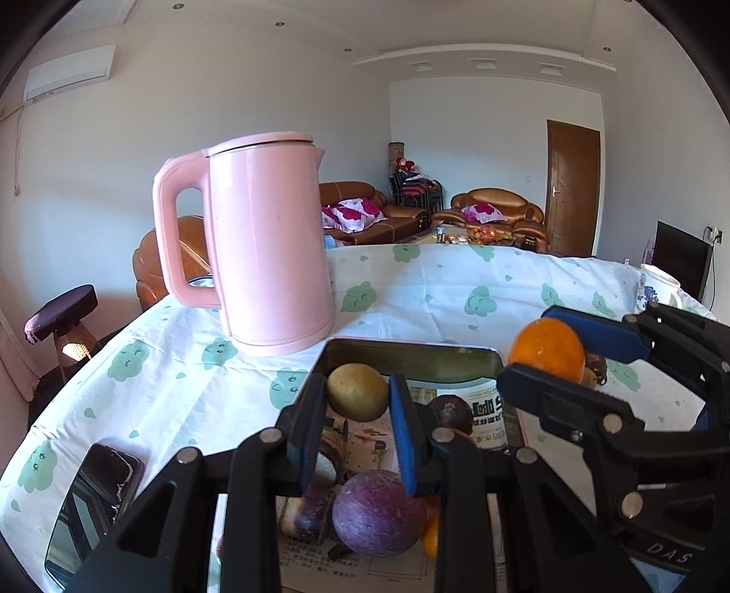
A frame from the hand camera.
Tell me if the surface at (325, 202) is nearer to the camera than 170 cm.
A. Yes B. No
B
How far from the camera would you say the surface at (428, 312) is?
A. 36 cm B. 19 cm C. 10 cm D. 5 cm
A
What is the true 3D distance from the surface at (486, 214) to the surface at (548, 354)?
A. 352 cm B. 233 cm C. 154 cm
A
